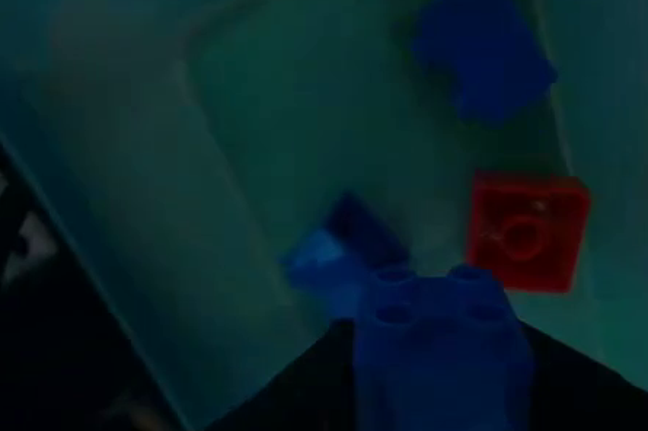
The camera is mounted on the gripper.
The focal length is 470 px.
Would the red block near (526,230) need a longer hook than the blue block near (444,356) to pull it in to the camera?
Yes

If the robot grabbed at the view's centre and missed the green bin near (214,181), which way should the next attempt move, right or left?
Left

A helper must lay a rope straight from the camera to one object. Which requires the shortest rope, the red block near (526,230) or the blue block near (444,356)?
The blue block

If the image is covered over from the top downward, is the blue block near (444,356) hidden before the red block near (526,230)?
No

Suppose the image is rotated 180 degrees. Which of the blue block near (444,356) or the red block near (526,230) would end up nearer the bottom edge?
The red block

